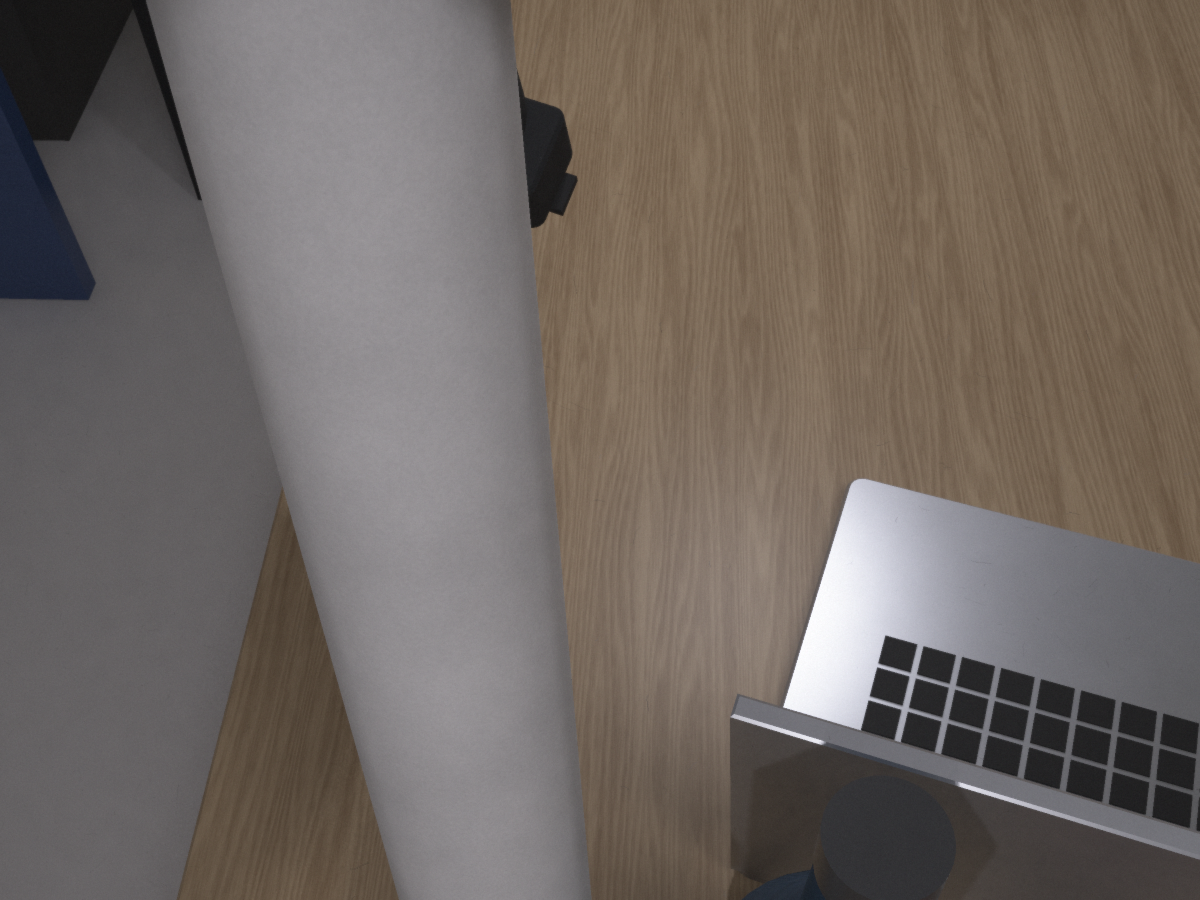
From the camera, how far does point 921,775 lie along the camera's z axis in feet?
1.312

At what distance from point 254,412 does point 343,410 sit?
73.17 inches

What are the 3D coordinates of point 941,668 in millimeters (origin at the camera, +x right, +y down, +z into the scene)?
(166, 106, 650)

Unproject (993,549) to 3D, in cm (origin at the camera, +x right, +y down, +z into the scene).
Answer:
(20.5, 5.2, 69.4)

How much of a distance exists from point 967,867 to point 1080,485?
0.325 m

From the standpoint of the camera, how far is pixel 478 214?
0.618 feet

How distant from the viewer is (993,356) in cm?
79.6

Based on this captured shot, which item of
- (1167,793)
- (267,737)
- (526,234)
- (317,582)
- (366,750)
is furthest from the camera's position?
(267,737)

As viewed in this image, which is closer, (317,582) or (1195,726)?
(317,582)

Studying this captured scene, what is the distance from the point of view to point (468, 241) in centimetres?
18.9

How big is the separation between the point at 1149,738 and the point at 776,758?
0.911 feet

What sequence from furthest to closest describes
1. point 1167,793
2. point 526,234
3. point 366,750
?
point 1167,793, point 366,750, point 526,234

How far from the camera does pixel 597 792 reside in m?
0.629

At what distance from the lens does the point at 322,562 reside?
232 millimetres

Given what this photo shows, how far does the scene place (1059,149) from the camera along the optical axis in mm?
914

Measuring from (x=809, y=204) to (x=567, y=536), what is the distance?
30.9cm

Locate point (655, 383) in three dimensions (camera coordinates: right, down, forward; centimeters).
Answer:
(3.3, -3.9, 79.0)

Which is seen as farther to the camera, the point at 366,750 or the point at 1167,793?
the point at 1167,793

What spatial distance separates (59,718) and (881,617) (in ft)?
4.363

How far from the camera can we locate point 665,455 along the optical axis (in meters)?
0.755

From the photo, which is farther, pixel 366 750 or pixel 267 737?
pixel 267 737

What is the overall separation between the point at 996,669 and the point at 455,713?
1.503ft

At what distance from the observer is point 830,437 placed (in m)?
0.760
